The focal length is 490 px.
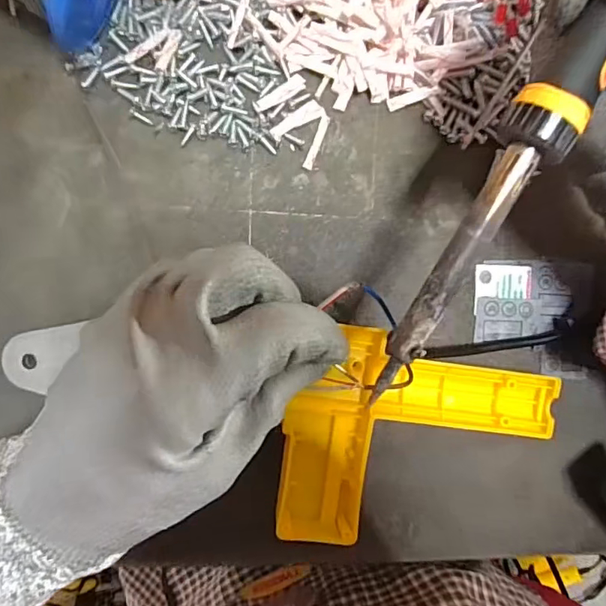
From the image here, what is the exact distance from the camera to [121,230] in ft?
0.876

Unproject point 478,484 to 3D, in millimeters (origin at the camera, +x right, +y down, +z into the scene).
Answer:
(106, 110, 294)

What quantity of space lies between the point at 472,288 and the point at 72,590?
1.023 m

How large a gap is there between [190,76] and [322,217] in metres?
0.099

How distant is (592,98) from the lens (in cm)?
16.8

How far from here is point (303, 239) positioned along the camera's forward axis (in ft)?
0.902

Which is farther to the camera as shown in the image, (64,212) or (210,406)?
(64,212)

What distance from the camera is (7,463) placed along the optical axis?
0.183 metres

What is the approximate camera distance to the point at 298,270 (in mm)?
273

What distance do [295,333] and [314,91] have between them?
0.167 meters

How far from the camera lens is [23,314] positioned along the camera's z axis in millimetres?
259

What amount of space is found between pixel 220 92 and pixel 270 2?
0.171 feet

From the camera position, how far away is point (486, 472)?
0.295 meters

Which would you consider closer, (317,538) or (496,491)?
(317,538)

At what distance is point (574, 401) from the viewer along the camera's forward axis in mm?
299

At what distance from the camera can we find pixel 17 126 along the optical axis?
0.259 metres

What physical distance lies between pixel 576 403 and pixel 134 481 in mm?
264

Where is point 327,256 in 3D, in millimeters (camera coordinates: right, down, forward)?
(13, -26, 277)

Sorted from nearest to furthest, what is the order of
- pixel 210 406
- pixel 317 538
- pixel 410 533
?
pixel 210 406 < pixel 317 538 < pixel 410 533

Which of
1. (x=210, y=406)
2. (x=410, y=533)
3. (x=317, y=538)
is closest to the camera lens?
(x=210, y=406)

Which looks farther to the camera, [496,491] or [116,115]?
[496,491]

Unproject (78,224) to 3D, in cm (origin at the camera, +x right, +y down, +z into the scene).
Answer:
(-12.0, -4.1, 26.3)

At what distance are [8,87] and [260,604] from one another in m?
0.327
